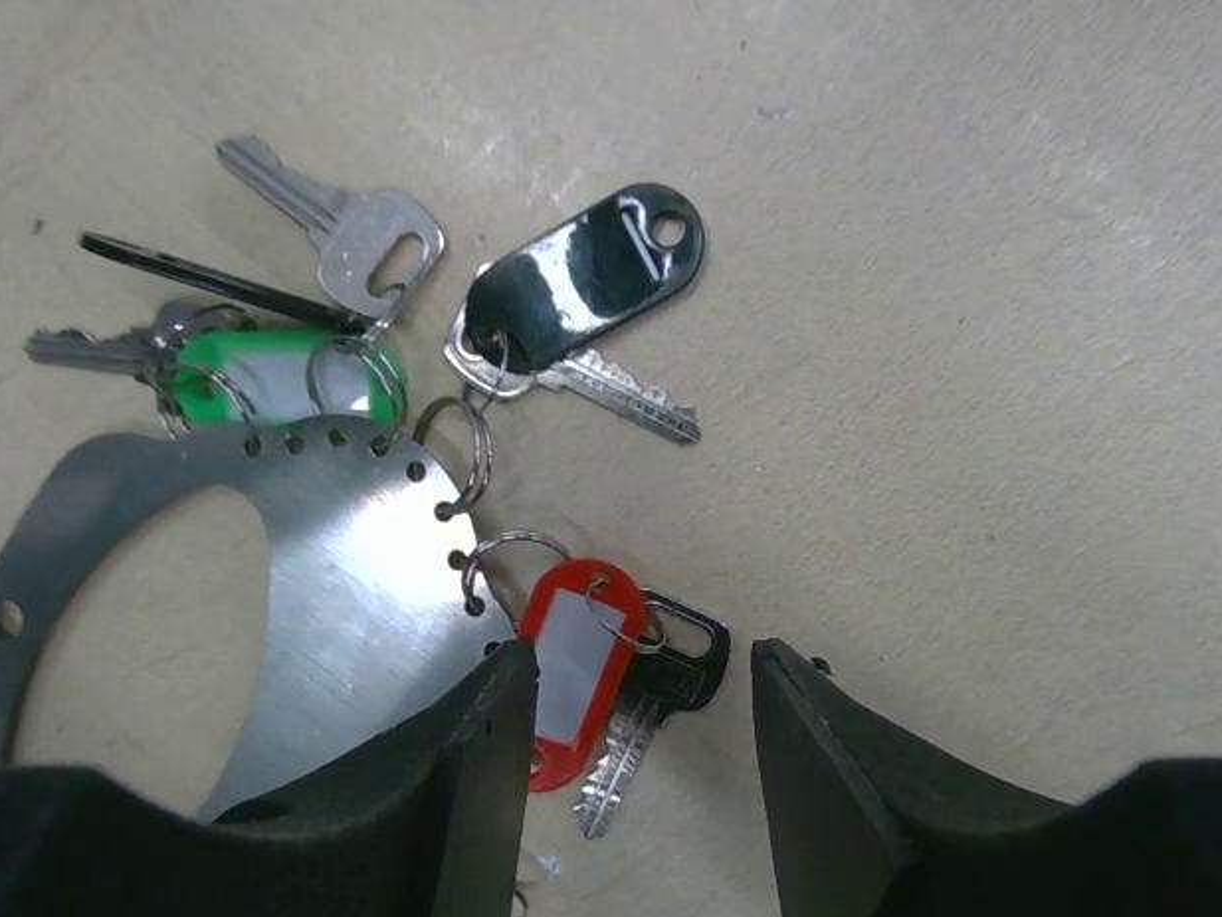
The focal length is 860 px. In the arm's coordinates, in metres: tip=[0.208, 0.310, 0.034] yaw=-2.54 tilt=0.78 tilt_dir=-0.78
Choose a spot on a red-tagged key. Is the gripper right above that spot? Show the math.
Red-tagged key: pixel (585, 654)
Spot straight below the gripper: (663, 617)
Offset right in the image ≈ -0.015 m
Offset up in the image ≈ -0.006 m
Image right, in the arm's axes = (cos(yaw), sin(yaw)) = (cos(-2.54), sin(-2.54)) = (-0.824, -0.566)
Image up, in the arm's axes = (-sin(yaw), cos(yaw)) = (0.566, -0.824)
Move = offset right × image right + offset up × image up = -0.015 × (-0.824, -0.566) + (-0.006) × (0.566, -0.824) = (0.009, 0.013) m
New position = tip + move = (0.208, 0.310) + (0.009, 0.013) = (0.217, 0.323) m
Distance to move = √(0.009² + 0.013²) = 0.016 m
Lined up (within 0.02 m)? 0.016 < 0.02, so yes
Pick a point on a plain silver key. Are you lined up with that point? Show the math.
Plain silver key: pixel (357, 222)
Spot straight below the gripper: (663, 617)
Offset right in the image ≈ -0.061 m
Offset up in the image ≈ 0.078 m
Image right, in the arm's axes = (cos(yaw), sin(yaw)) = (cos(-2.54), sin(-2.54)) = (-0.824, -0.566)
Image up, in the arm's axes = (-sin(yaw), cos(yaw)) = (0.566, -0.824)
Move = offset right × image right + offset up × image up = -0.061 × (-0.824, -0.566) + 0.078 × (0.566, -0.824) = (0.094, -0.030) m
New position = tip + move = (0.208, 0.310) + (0.094, -0.030) = (0.302, 0.280) m
Distance to move = √(0.094² + (-0.030)²) = 0.099 m
Lined up (within 0.02 m)? 0.099 ≥ 0.02, so no
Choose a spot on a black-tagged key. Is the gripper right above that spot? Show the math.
Black-tagged key: pixel (612, 262)
Spot straight below the gripper: (663, 617)
Offset right in the image ≈ -0.009 m
Offset up in the image ≈ 0.068 m
Image right, in the arm's axes = (cos(yaw), sin(yaw)) = (cos(-2.54), sin(-2.54)) = (-0.824, -0.566)
Image up, in the arm's axes = (-sin(yaw), cos(yaw)) = (0.566, -0.824)
Move = offset right × image right + offset up × image up = -0.009 × (-0.824, -0.566) + 0.068 × (0.566, -0.824) = (0.046, -0.051) m
New position = tip + move = (0.208, 0.310) + (0.046, -0.051) = (0.254, 0.259) m
Distance to move = √(0.046² + (-0.051)²) = 0.069 m
Lined up (within 0.02 m)? 0.069 ≥ 0.02, so no
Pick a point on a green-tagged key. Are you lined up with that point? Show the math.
Green-tagged key: pixel (258, 357)
Spot straight below the gripper: (663, 617)
Offset right in the image ≈ -0.082 m
Offset up in the image ≈ 0.052 m
Image right, in the arm's axes = (cos(yaw), sin(yaw)) = (cos(-2.54), sin(-2.54)) = (-0.824, -0.566)
Image up, in the arm's axes = (-sin(yaw), cos(yaw)) = (0.566, -0.824)
Move = offset right × image right + offset up × image up = -0.082 × (-0.824, -0.566) + 0.052 × (0.566, -0.824) = (0.097, 0.004) m
New position = tip + move = (0.208, 0.310) + (0.097, 0.004) = (0.305, 0.314) m
Distance to move = √(0.097² + 0.004²) = 0.097 m
Lined up (within 0.02 m)? 0.097 ≥ 0.02, so no
